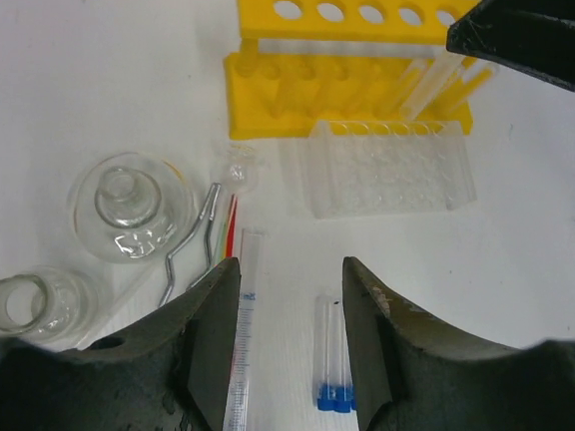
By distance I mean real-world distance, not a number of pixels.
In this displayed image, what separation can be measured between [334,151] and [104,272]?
8.33 inches

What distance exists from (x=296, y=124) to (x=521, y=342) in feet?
0.913

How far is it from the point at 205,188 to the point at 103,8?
7.27 inches

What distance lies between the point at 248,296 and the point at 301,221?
76mm

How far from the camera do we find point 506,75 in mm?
415

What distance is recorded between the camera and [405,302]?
9.8 centimetres

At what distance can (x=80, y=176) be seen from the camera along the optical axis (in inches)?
11.81

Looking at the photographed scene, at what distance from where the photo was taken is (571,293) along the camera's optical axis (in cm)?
36.4

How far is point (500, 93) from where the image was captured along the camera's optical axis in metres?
0.407

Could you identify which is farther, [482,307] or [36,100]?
[482,307]

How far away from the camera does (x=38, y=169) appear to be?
0.295 meters

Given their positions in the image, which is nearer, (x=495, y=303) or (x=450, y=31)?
(x=450, y=31)

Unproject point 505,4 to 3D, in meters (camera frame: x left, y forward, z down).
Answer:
(-0.099, 0.173, -0.096)

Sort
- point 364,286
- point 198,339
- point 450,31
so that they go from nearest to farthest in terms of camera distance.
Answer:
point 198,339
point 364,286
point 450,31

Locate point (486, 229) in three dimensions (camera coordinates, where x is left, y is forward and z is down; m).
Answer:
(-0.188, 0.361, 0.014)

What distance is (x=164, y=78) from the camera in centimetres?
33.4

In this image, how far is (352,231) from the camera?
334 mm

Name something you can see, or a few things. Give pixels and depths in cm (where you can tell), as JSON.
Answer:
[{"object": "thin red rod", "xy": [233, 216], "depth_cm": 31.3}, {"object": "clear ribbed tray", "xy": [389, 167]}, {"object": "yellow rack", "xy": [354, 87], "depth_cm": 35.4}, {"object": "table", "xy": [91, 67], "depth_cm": 32.3}, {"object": "longer clear tube", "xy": [249, 285]}]
